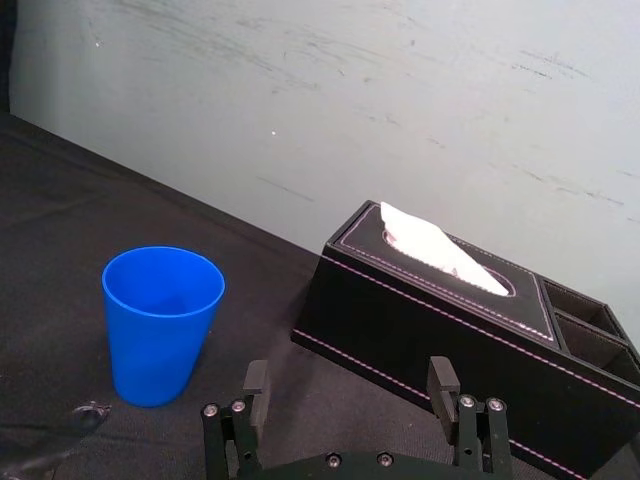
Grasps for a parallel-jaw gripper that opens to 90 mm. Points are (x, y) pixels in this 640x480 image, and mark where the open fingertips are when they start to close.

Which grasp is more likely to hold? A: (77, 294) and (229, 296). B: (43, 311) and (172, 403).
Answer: A

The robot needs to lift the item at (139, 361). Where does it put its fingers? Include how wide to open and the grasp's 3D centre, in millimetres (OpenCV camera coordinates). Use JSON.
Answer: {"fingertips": [[77, 313], [233, 324]], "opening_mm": 85, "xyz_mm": [-95, 42, 228]}

